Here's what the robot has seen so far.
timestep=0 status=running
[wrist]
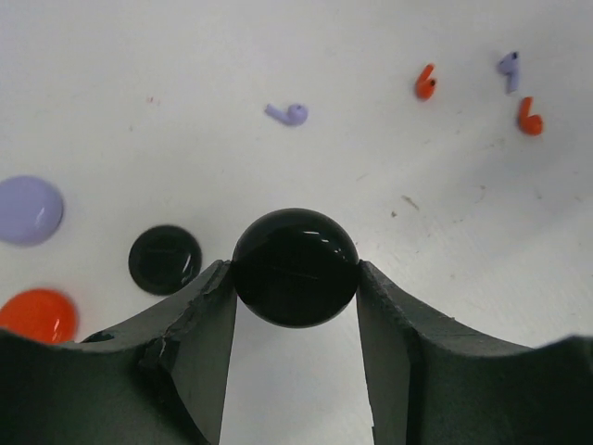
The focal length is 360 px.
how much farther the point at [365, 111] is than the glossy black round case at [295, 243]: 0.156 meters.
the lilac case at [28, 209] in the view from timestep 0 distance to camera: 0.247 meters.
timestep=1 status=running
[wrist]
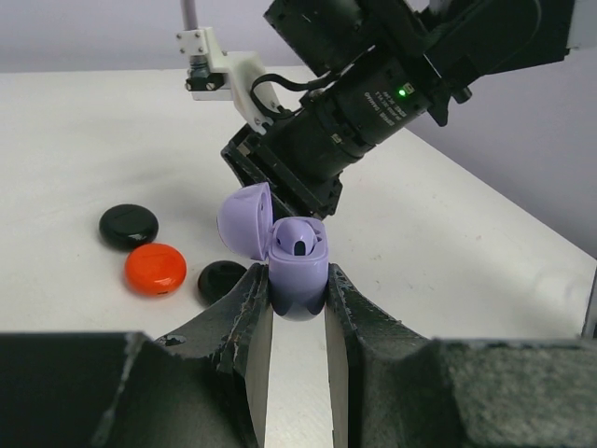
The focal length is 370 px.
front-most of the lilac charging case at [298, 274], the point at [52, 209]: The lilac charging case at [298, 274].
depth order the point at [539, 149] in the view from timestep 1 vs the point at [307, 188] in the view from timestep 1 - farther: The point at [539, 149] in the view from timestep 1.
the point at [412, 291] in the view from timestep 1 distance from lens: 0.409 meters.
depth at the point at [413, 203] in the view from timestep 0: 0.269 meters.
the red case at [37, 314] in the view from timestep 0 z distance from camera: 0.233 meters.
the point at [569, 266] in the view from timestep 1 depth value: 0.574 meters.
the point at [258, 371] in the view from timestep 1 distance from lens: 0.099 meters.
